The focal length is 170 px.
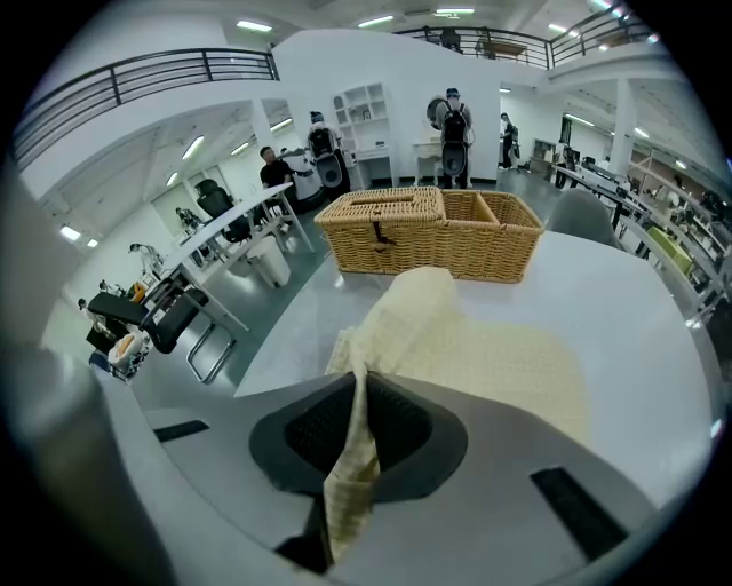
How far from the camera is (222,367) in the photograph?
3.486 ft

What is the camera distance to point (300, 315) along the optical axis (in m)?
0.253

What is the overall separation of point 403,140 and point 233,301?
3.651 m

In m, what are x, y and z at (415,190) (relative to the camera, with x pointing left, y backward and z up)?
(-0.082, -0.252, 0.160)

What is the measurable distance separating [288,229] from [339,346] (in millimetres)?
2755

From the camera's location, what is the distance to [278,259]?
1.416m

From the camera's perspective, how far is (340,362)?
168 mm

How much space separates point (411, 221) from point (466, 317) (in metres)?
0.134

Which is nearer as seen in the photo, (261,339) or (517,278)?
(517,278)

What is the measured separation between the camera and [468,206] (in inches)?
10.12

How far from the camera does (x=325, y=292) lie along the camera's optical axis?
276 mm

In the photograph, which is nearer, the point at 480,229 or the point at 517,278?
the point at 480,229

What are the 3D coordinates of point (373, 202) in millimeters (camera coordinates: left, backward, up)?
(-13, -259, 140)

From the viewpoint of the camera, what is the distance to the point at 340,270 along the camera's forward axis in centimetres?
30.5

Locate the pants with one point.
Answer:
[492,355]

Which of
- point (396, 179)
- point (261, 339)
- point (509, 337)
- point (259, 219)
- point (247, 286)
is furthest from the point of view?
point (396, 179)

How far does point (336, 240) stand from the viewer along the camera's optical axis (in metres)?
0.253

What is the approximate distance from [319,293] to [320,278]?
3.6 centimetres
